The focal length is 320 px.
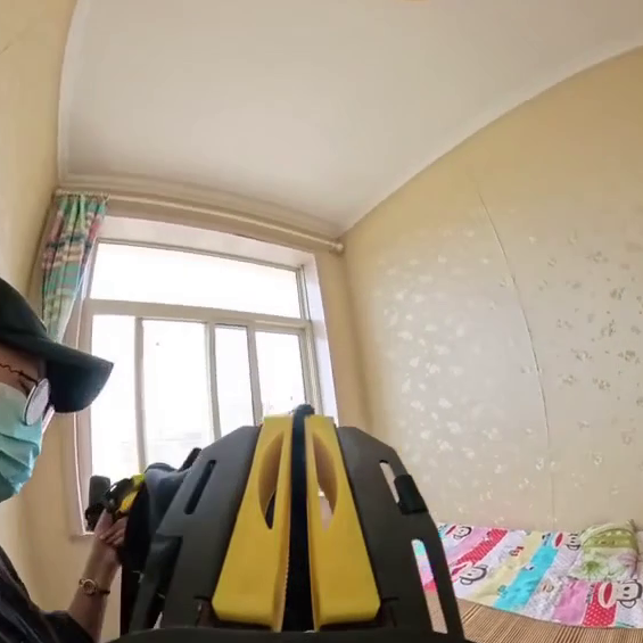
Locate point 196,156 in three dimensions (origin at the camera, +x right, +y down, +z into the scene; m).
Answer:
(-0.794, -1.166, 1.986)

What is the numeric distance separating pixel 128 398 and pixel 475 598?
2.030 metres

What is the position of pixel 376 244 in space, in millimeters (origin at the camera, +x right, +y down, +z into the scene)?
(449, -650, 2662)

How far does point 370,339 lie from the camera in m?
2.541

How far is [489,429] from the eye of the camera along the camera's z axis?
163.5 cm

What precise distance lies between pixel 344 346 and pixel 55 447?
2127mm

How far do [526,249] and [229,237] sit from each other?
195.8cm

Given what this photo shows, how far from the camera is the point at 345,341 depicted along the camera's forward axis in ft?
8.542

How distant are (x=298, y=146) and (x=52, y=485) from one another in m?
2.537

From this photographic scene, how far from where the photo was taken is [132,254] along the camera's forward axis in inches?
80.43

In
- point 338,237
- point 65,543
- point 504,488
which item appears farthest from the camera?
point 338,237

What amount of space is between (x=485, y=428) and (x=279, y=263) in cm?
203.7

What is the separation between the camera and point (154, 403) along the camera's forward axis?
1.730 metres

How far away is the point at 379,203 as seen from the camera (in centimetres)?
271.4

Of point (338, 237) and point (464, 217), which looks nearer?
point (464, 217)

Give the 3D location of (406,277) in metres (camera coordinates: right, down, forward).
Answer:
(0.624, -0.343, 2.358)

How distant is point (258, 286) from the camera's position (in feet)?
8.539

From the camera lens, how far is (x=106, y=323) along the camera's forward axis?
1744mm

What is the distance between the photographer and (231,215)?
232.0cm

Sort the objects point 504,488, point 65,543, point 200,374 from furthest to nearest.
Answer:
point 200,374
point 504,488
point 65,543

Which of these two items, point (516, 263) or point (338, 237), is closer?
point (516, 263)

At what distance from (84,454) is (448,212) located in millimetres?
2727

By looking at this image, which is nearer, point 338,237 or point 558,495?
point 558,495
